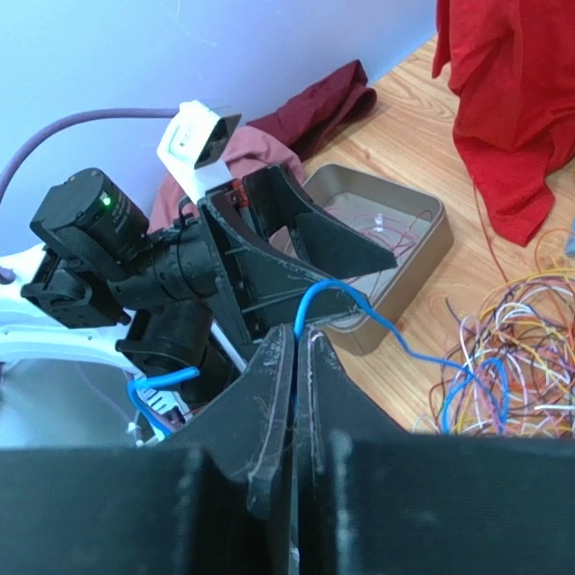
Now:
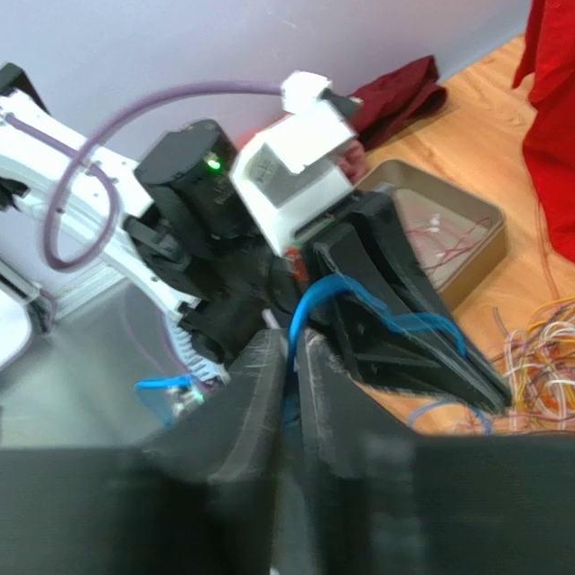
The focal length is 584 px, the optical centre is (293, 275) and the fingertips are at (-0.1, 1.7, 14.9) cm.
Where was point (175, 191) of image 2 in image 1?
[80, 228]
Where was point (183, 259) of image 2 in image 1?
[86, 292]
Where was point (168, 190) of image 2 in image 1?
[73, 229]
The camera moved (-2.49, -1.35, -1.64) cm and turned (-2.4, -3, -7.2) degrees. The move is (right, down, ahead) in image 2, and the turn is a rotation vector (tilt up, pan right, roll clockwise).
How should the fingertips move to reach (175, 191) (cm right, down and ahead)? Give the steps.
Same point in image 1: (80, 228)
Lens distortion: small
Without the rotation = (80, 228) rotated by (2.4, 3, 7.2) degrees = (122, 180)
Parallax in x = 122 - 175 = -53 px
Pixels from centre = 122 - 293 = -171 px
Depth = (focal length * move right - pixels from centre * move ahead) / parallax = (584 * (-2.49) - (-171) * (-1.64)) / (-53) = (-1454.16 - 280.44) / (-53) = -1734.6 / (-53) = 32.7 cm
Right of the camera = (x - centre x) * depth / focal length = (175 - 293) * 32.7 / 584 = -6.6 cm
Down from the camera = (y - centre y) * depth / focal length = (191 - 275) * 32.7 / 584 = -4.7 cm
Offset = (right, down, depth) - fingertips = (-6.6, -4.7, 32.7) - (-0.1, 1.7, 14.9) = (-6.5, -6.4, 17.8) cm
Between the fingers? no
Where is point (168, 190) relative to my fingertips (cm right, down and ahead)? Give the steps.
Same point in image 1: (73, 229)
Lens distortion: small
Without the rotation = (73, 229) rotated by (2.4, 3, 7.2) degrees = (115, 180)
Parallax in x = 115 - 168 = -53 px
Pixels from centre = 115 - 293 = -178 px
Depth = (focal length * move right - pixels from centre * move ahead) / parallax = (584 * (-2.49) - (-178) * (-1.64)) / (-53) = (-1454.16 - 291.92) / (-53) = -1746.08 / (-53) = 32.9 cm
Right of the camera = (x - centre x) * depth / focal length = (168 - 293) * 32.9 / 584 = -7.0 cm
Down from the camera = (y - centre y) * depth / focal length = (190 - 275) * 32.9 / 584 = -4.8 cm
Offset = (right, down, depth) - fingertips = (-7.0, -4.8, 32.9) - (-0.1, 1.7, 14.9) = (-6.9, -6.5, 18.0) cm
Between the fingers? no
